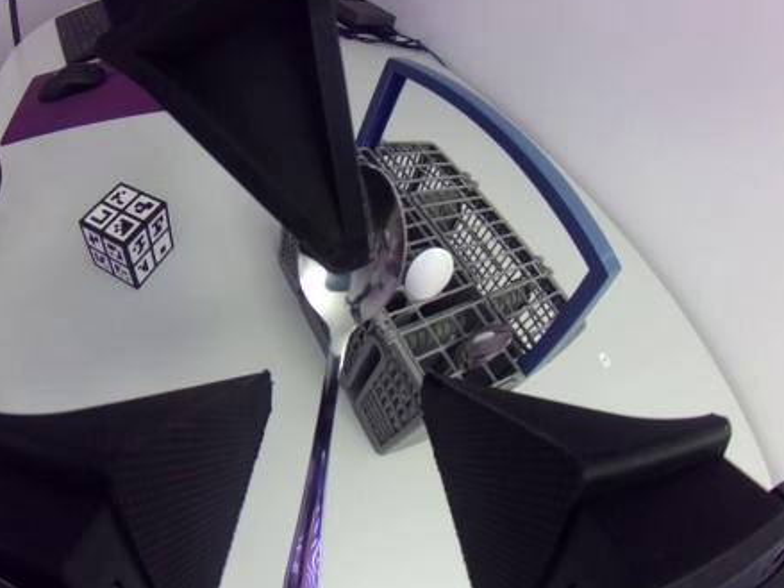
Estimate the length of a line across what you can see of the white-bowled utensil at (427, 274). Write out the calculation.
Physical size ≈ 3.6 cm
Edges: (408, 297), (447, 251)
Size in the image = √((447 − 408)² + (297 − 251)²) = 60 px
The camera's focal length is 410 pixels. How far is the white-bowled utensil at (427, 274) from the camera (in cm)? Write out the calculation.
Depth = focal length × physical size / size in the image = 410 × 3.6 / 60 = 24.6 cm
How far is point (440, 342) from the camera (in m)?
0.23
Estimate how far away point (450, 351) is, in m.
0.23
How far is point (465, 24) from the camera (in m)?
0.76
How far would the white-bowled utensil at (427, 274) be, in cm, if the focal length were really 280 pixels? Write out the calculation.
Depth = focal length × physical size / size in the image = 280 × 3.6 / 60 = 16.8 cm
